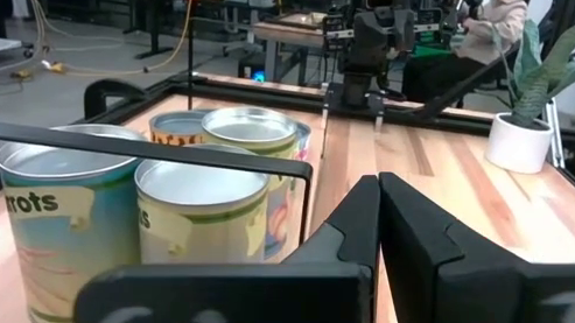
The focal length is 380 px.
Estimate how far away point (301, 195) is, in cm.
38.2
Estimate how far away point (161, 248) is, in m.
0.183
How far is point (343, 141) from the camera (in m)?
0.632
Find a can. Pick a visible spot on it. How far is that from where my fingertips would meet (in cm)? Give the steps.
Where the fingertips would meet: pixel (377, 191), depth: about 11.0 cm
Can: pixel (202, 202), depth: about 17.7 cm
Forward = object depth - fingertip depth = 17.7 - 11.0 = 6.7 cm
Right of the fingertips: about -7.6 cm
Down from the fingertips: about 1.7 cm
Total distance = sqrt(forward^2 + right^2 + down^2) = sqrt(6.7^2 + (-7.6)^2 + 1.7^2) = 10.3 cm
